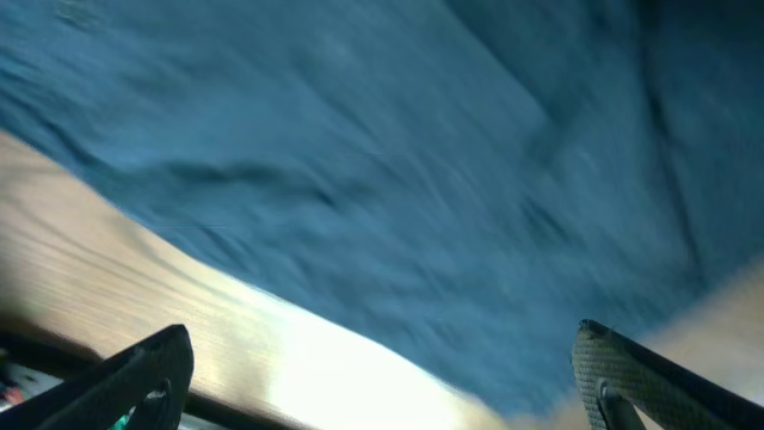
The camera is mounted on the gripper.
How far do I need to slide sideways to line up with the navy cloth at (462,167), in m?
Looks like 0.047m to the right.
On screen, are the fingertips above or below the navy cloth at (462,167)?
The fingertips appear below the navy cloth at (462,167) in the shot.
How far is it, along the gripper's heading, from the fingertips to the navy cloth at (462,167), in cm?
Approximately 14.2cm.
